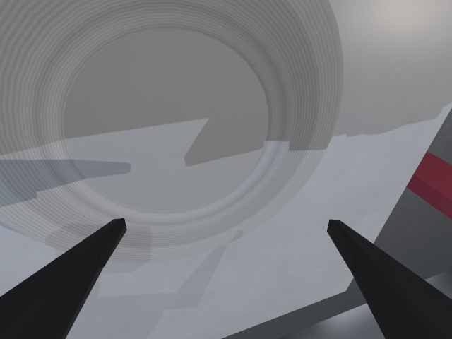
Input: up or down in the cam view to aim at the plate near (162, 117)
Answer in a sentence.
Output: In this camera frame, the fingers aim at the plate near (162, 117) once they move up.
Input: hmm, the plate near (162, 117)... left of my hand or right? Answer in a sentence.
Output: To line up with the plate near (162, 117), the gripper must shift left.
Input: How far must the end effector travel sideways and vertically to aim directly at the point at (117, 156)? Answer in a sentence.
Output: In its own frame, the gripper should go toward the point at (117, 156) by 2.6 inches left and 0.8 inches up.
